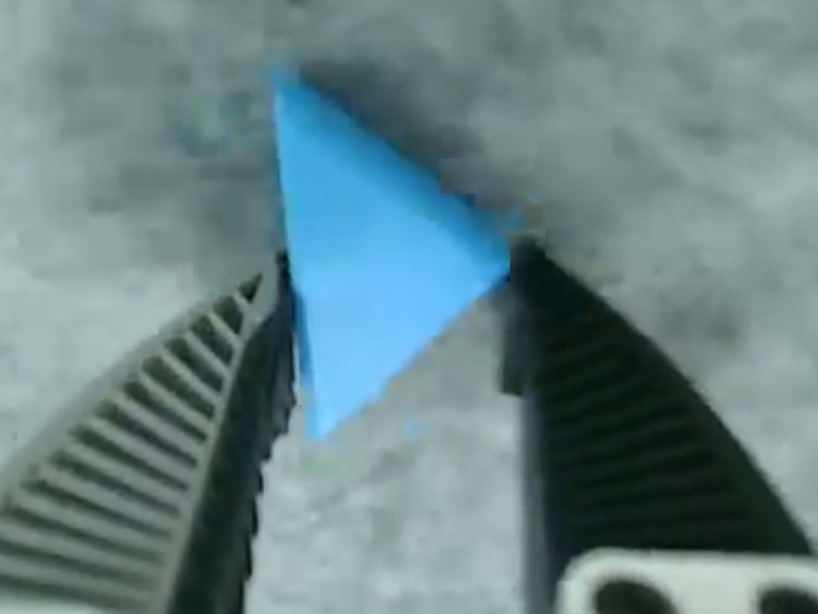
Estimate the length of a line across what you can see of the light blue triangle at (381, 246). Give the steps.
Physical span: about 2.5 cm
Edge pixels: (288, 255), (507, 235)
Apparent span = sqrt((507 - 288)^2 + (255 - 235)^2) = 220 px
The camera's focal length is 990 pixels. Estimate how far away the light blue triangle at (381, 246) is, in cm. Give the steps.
Distance from the camera = focal length * physical span / apparent span = 990 * 2.5 / 220 = 11.2 cm
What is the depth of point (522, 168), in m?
0.109
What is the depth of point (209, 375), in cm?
10.2
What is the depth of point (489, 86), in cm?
10.5
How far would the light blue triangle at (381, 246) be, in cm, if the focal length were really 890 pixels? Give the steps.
Distance from the camera = focal length * physical span / apparent span = 890 * 2.5 / 220 = 10.1 cm
